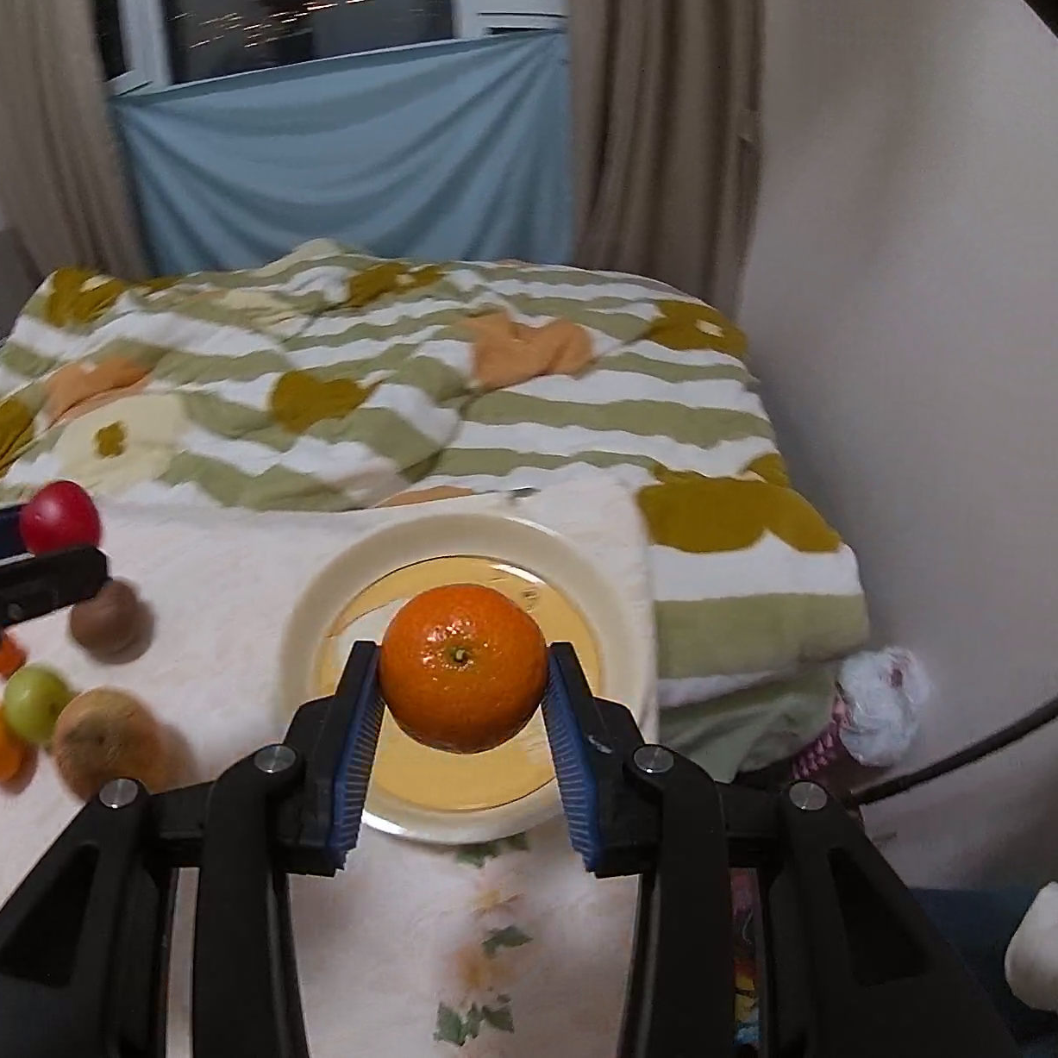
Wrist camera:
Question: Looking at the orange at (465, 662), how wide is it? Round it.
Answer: 3 cm

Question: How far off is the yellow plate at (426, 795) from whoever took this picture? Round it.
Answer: 24 cm

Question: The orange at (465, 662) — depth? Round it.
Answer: 10 cm

